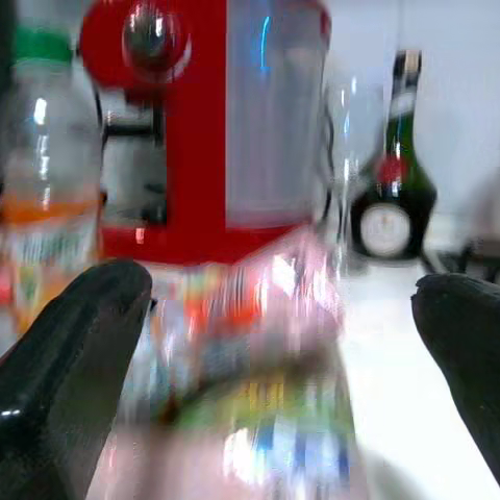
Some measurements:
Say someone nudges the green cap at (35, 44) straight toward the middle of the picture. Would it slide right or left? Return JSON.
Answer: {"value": "right"}
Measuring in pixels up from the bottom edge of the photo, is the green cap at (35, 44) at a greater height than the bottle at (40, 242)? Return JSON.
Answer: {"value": "yes"}
